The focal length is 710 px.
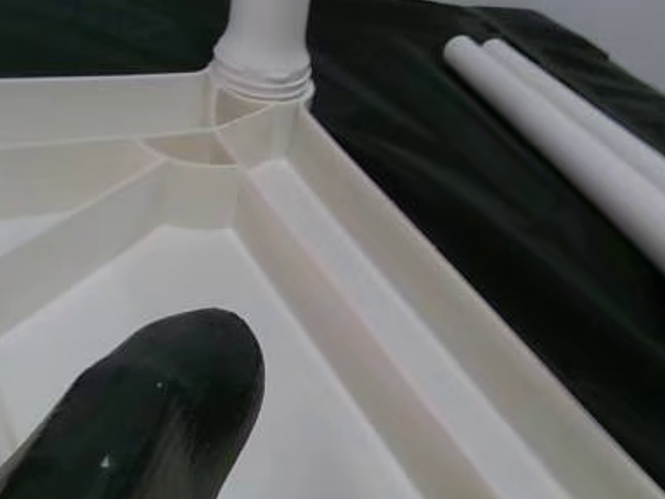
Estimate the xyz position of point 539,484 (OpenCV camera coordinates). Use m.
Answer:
(0.068, 0.078, 0.223)

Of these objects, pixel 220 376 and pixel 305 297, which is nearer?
pixel 220 376

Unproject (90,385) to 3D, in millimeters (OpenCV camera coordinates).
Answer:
(-24, 14, 74)

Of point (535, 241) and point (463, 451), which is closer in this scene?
point (463, 451)

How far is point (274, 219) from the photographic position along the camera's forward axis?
0.29 metres

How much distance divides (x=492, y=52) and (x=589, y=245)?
0.704 ft

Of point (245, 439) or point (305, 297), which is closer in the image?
point (245, 439)

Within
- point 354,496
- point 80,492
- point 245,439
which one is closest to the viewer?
point 80,492

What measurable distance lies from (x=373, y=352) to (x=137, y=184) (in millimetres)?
117

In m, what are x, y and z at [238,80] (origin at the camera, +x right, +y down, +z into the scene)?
(-0.043, -0.078, 0.337)

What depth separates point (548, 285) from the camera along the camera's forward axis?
33.3 cm

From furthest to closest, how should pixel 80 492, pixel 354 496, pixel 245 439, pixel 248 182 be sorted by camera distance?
pixel 248 182
pixel 354 496
pixel 245 439
pixel 80 492

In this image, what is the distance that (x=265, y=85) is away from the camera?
1.101 feet

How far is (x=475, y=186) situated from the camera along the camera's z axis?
15.79 inches

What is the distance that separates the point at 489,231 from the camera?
0.36 m

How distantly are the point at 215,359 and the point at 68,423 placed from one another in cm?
1.9

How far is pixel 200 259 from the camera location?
29.1 cm

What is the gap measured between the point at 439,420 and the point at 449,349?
5.6cm

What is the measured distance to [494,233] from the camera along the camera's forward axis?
0.36m

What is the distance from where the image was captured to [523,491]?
0.723 ft

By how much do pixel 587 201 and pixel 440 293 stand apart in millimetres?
178

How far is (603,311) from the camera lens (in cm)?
32.3
